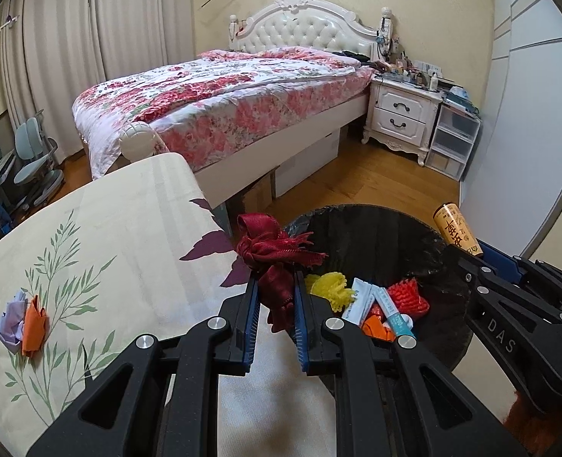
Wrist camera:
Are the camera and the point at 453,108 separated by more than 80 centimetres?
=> yes
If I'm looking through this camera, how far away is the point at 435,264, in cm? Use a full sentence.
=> The point at 435,264 has a depth from the camera of 28.5 centimetres.
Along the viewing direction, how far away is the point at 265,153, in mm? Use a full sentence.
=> Measured from the camera, the point at 265,153 is 902 millimetres away.
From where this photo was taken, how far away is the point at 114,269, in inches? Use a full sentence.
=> Relative to the camera, the point at 114,269 sits at a depth of 6.7 inches.
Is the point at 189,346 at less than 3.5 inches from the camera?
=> yes
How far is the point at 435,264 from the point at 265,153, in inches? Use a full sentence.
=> In the real scene, the point at 435,264 and the point at 265,153 are separated by 30.2 inches, point to point.
